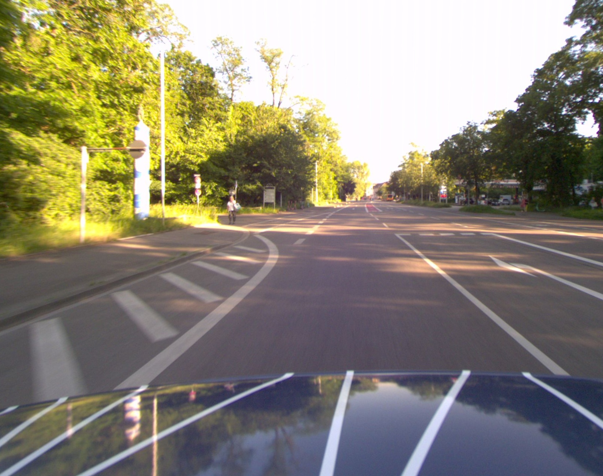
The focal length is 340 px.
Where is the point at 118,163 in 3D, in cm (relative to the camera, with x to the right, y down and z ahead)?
(-875, -377, 1804)

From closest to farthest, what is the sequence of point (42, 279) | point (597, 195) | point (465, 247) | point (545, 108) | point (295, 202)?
point (42, 279), point (465, 247), point (545, 108), point (597, 195), point (295, 202)

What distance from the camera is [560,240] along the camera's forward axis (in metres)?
12.0

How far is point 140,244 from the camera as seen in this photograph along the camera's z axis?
41.6 ft

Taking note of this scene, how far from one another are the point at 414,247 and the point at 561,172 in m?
32.4

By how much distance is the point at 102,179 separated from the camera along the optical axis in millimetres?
19418

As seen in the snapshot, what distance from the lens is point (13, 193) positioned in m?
12.4

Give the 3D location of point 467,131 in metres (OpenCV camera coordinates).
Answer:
(19.11, -12.06, 35.92)

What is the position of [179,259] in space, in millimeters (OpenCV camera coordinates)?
(-3228, 524, 10108)

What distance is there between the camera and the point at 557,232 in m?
14.8

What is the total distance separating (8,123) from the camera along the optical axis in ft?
34.8

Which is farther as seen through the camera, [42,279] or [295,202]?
[295,202]

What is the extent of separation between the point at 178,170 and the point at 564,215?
37.9m

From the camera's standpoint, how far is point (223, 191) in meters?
34.1

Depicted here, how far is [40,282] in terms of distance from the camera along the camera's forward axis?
7674 mm

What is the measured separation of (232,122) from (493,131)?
31.7 meters

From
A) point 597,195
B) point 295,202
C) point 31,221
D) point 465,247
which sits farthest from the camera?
point 295,202

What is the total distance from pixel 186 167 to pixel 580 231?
3307cm

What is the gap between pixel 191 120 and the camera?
148 feet

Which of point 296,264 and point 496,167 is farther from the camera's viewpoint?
point 496,167

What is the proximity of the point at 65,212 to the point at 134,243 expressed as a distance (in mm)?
3284

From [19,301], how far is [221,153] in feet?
94.6

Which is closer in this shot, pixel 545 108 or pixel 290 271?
pixel 290 271
